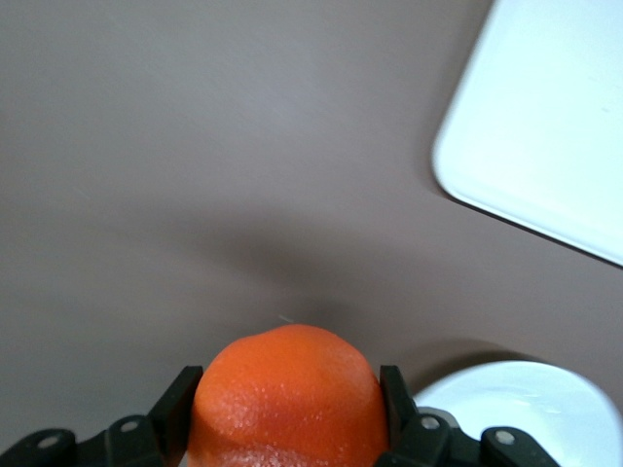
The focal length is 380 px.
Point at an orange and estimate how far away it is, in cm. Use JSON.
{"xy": [288, 398], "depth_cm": 12.4}
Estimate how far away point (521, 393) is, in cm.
31.9
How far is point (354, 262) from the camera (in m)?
0.298
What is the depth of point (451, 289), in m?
0.311
